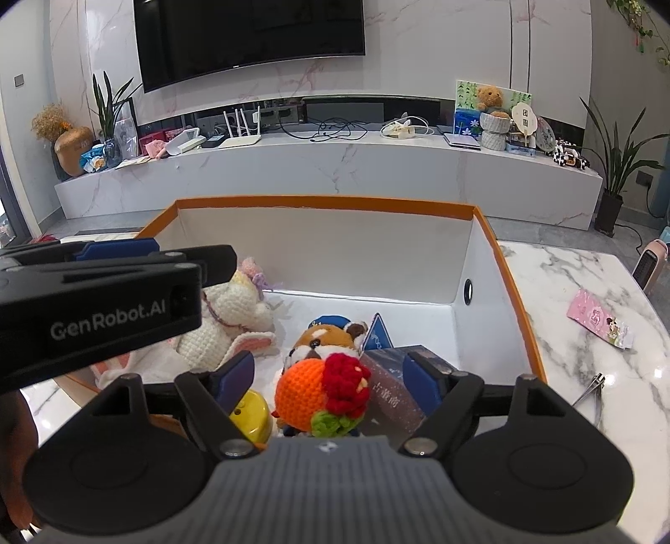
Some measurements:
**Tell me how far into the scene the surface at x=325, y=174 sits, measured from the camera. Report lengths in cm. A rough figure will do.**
Around 132 cm.

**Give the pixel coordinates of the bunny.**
x=230, y=314

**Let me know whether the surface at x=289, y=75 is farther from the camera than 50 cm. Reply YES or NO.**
YES

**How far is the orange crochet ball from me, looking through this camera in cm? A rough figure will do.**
Its depth is about 15 cm.

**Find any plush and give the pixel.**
x=323, y=337

